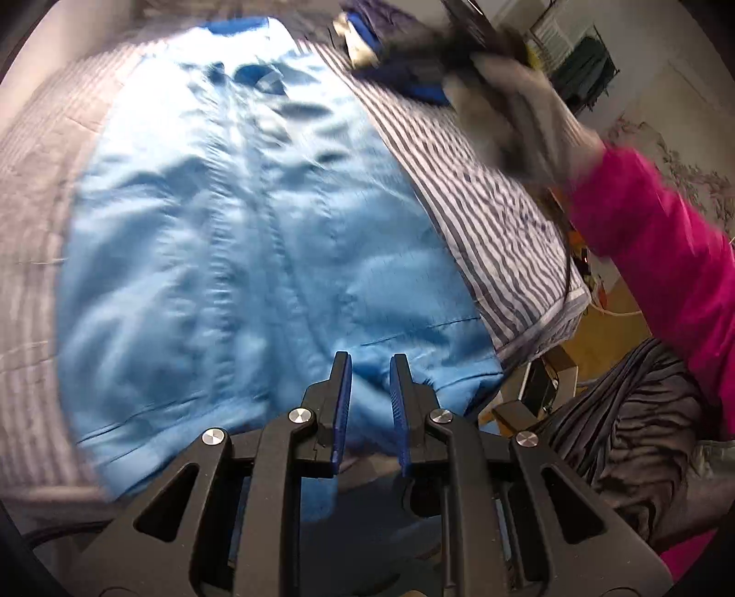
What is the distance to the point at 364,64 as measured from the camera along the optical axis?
1.333 feet

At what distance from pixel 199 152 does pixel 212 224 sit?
0.087 m

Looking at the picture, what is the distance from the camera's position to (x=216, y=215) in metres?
0.178

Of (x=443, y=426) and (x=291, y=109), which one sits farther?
(x=291, y=109)

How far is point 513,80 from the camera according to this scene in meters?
0.154

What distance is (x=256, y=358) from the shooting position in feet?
0.499

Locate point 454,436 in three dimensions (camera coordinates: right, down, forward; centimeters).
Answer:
(2.4, 4.1, 7.0)

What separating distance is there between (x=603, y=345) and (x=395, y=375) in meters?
1.705

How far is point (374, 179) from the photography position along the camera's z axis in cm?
26.6

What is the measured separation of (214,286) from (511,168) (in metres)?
0.240

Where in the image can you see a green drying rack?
[584,69]

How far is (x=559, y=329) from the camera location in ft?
1.039

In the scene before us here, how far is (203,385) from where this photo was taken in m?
0.130

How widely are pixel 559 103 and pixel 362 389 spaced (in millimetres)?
255

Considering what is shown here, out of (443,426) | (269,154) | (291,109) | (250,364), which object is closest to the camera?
(443,426)

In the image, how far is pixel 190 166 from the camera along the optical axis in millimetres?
185

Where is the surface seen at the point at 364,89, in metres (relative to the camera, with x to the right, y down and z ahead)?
(-0.006, -0.355, 0.408)

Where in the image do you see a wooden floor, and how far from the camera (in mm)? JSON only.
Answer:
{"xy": [607, 322], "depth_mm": 1302}
